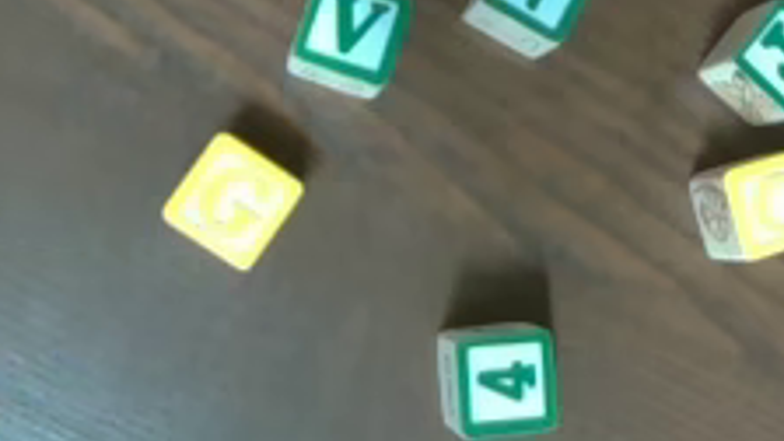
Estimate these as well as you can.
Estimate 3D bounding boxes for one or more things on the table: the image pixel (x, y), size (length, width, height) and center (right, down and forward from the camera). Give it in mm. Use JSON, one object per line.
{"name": "green letter block", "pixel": [498, 379], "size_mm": [33, 32, 31], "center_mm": [32, 48, 365]}

